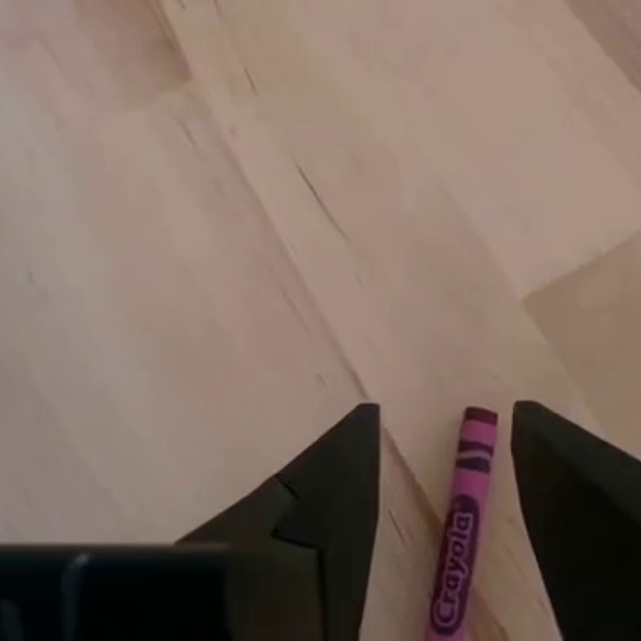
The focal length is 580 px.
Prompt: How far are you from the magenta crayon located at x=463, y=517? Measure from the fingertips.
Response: Roughly 0.031 meters

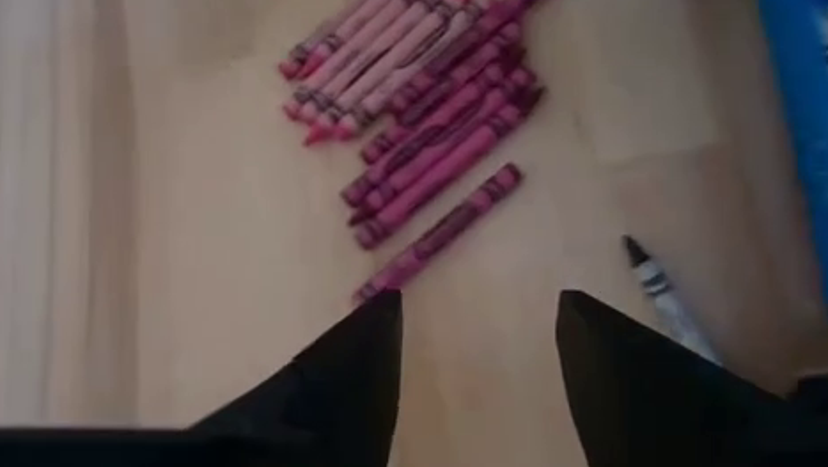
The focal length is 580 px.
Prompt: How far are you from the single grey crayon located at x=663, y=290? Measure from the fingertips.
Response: Roughly 0.103 meters

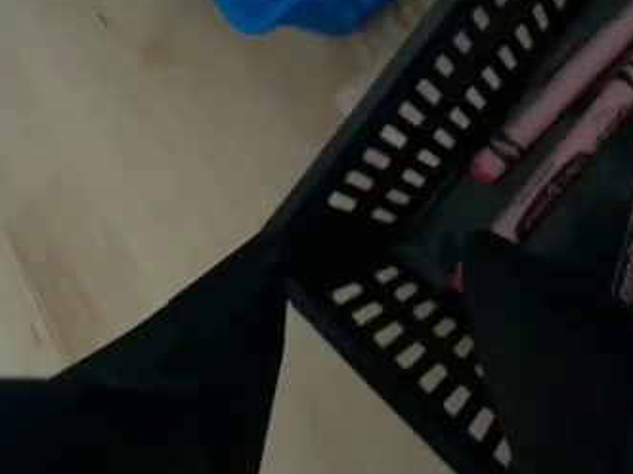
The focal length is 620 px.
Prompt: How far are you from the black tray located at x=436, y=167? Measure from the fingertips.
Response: Roughly 0.067 meters

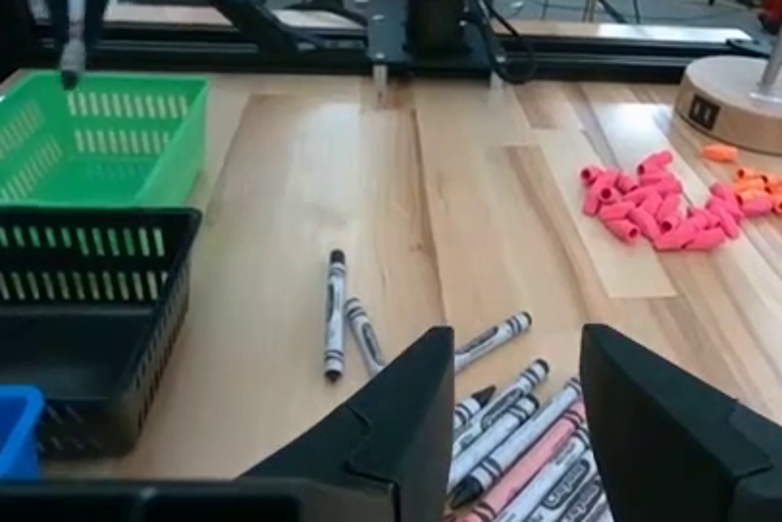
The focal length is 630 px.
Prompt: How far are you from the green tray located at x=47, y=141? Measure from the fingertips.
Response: Roughly 0.402 meters

